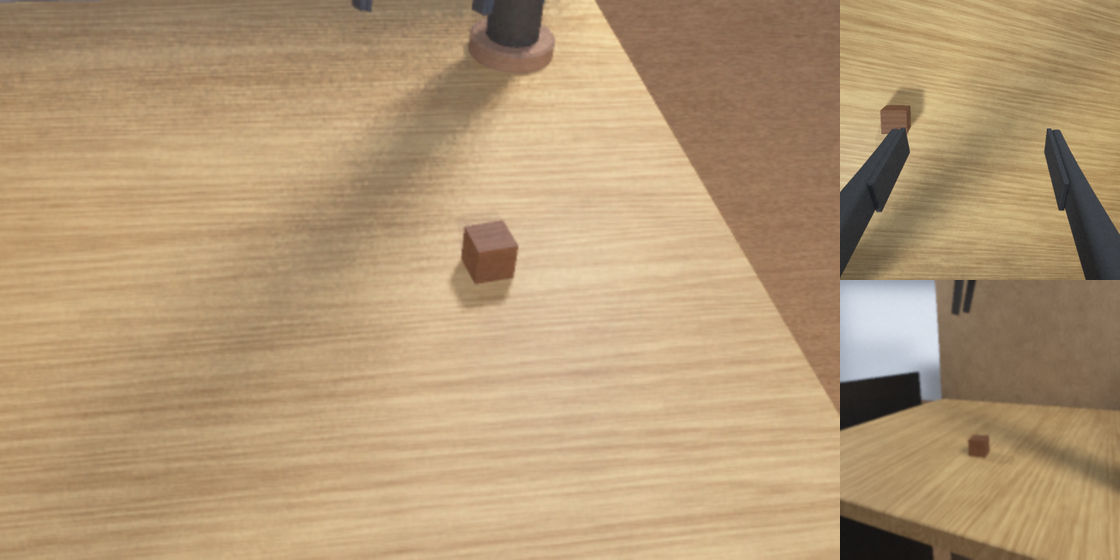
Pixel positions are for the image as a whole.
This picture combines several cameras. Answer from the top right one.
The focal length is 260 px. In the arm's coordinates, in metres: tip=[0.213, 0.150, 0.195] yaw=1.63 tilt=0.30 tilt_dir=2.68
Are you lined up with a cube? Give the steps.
Cube: at (895, 118)
Spot straight below the gripper: (962, 78)
Gap right in the image ≈ -0.094 m
Gap up in the image ≈ -0.052 m
Image right, in the arm's axes = (cos(yaw), sin(yaw)) = (cos(1.63), sin(1.63)) = (-0.059, 0.998)
Image up, in the arm's axes = (-sin(yaw), cos(yaw)) = (-0.998, -0.059)
Move = gap right × image right + gap up × image up = -0.094 × (-0.059, 0.998) + (-0.052) × (-0.998, -0.059) = (0.057, -0.091) m
New position = tip + move = (0.213, 0.150) + (0.057, -0.091) = (0.270, 0.059) m
Distance to move = √(0.057² + (-0.091)²) = 0.107 m
Lined up (within 0.02 m)? 0.107 ≥ 0.02, so no
